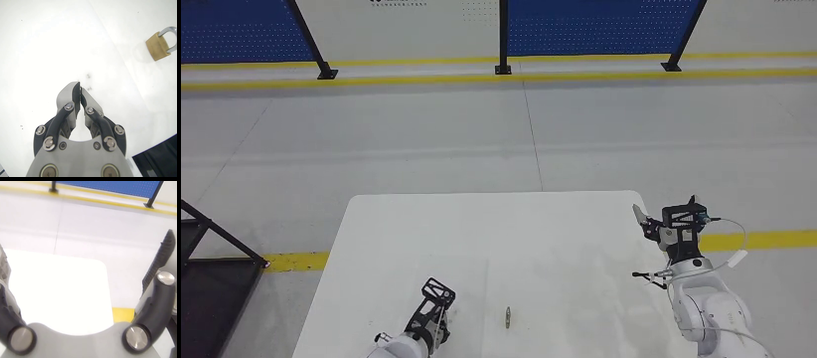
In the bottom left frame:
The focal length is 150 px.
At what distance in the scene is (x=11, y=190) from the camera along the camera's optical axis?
5.411ft

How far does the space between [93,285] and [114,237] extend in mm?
1153

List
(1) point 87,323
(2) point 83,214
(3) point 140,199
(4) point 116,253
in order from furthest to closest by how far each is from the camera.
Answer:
(3) point 140,199, (2) point 83,214, (4) point 116,253, (1) point 87,323

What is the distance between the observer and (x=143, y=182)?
183.6 centimetres

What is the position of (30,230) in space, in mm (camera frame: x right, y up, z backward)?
(-539, 359, -1361)

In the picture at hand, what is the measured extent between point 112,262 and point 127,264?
13.5 cm

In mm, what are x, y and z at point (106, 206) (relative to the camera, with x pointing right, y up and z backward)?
(227, 794, -1817)

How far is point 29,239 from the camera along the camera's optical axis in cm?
130.1

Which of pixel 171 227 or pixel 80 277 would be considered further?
pixel 171 227

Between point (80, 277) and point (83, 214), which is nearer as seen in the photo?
point (80, 277)

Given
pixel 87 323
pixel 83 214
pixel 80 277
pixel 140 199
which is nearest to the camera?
pixel 87 323

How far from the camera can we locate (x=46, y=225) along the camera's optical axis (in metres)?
1.438

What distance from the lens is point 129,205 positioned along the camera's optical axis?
1.929 m

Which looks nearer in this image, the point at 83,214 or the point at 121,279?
the point at 121,279

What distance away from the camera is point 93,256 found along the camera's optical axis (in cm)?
133.0

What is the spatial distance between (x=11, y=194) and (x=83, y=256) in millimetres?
1164

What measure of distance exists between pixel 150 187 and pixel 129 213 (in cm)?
54.8

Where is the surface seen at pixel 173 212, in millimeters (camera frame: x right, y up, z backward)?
(1218, 790, -2028)

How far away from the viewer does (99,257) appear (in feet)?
4.398

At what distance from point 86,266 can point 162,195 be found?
2140 mm

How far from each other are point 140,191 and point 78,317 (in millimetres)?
2099

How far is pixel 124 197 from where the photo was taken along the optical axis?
6.543 ft

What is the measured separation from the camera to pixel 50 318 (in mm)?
376
